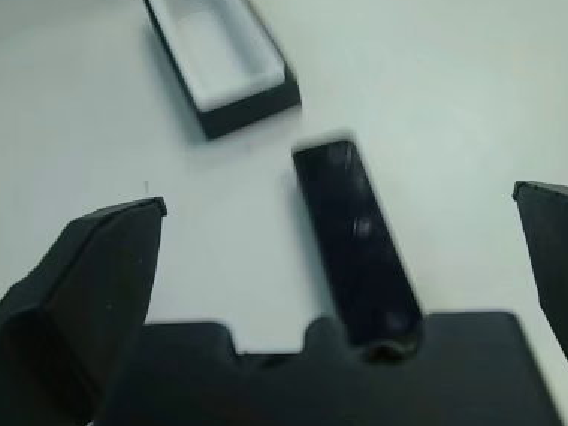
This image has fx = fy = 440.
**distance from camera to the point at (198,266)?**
I'd estimate 18.2 centimeters.

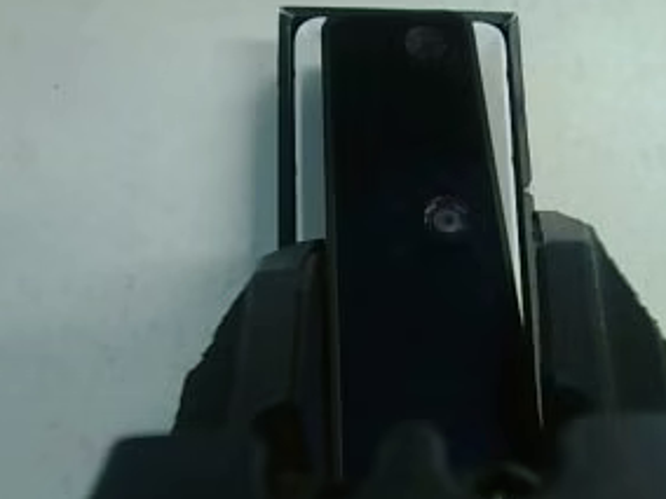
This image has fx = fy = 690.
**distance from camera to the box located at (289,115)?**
I'd estimate 14.2 centimeters.

